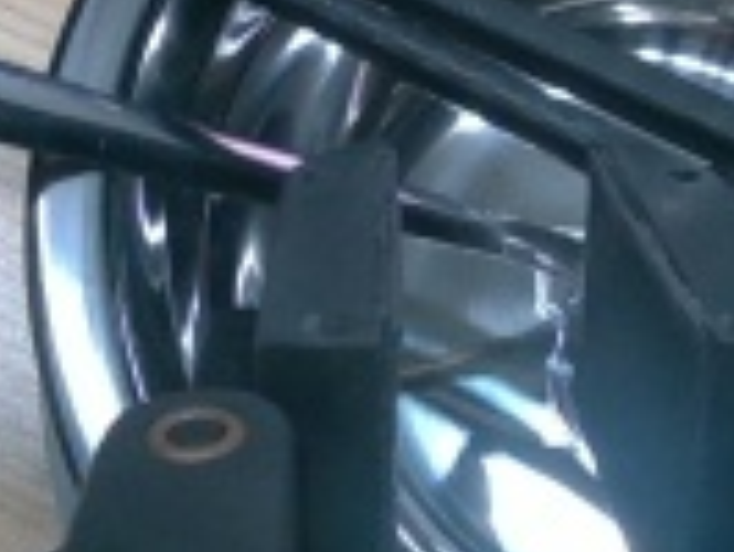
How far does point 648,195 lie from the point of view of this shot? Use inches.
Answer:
3.3 inches
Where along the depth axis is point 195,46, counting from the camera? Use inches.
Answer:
4.0 inches
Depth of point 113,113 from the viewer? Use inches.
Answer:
3.8 inches
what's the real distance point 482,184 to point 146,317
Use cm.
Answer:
6.4 centimeters
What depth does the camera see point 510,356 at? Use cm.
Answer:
14.2 centimeters
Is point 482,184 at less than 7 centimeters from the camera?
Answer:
No
